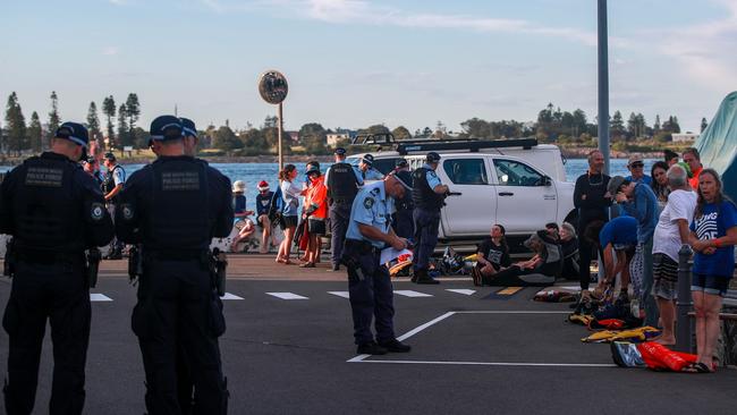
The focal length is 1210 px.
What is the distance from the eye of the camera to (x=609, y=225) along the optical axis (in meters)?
13.3

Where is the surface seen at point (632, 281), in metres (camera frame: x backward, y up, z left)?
(-12.70, -0.78, -2.76)

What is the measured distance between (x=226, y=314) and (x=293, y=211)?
23.7ft

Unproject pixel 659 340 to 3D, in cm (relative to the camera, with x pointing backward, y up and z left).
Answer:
(-1148, -126, -276)

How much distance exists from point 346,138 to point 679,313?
2180 inches

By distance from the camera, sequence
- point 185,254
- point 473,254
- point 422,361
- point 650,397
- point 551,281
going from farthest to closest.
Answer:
1. point 473,254
2. point 551,281
3. point 422,361
4. point 650,397
5. point 185,254

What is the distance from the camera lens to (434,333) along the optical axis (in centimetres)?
1277

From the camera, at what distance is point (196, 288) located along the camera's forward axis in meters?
7.34

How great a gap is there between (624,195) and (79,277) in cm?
695

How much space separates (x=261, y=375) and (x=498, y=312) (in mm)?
5109

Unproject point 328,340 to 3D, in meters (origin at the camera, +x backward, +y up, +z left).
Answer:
(-12.30, -1.35, 0.41)

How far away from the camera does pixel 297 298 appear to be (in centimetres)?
1608

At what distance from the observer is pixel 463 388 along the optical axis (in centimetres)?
950

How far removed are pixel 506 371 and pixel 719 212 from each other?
2243 mm

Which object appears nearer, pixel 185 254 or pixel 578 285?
pixel 185 254

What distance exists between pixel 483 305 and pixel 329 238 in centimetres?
779

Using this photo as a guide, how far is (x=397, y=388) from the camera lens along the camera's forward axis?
9.54 metres

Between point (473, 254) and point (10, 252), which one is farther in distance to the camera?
point (473, 254)

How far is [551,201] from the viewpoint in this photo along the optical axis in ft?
68.4

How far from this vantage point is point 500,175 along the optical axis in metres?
20.9

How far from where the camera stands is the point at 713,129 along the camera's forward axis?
1888 cm

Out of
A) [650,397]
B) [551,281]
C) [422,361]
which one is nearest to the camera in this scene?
[650,397]

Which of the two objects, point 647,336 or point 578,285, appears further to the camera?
point 578,285
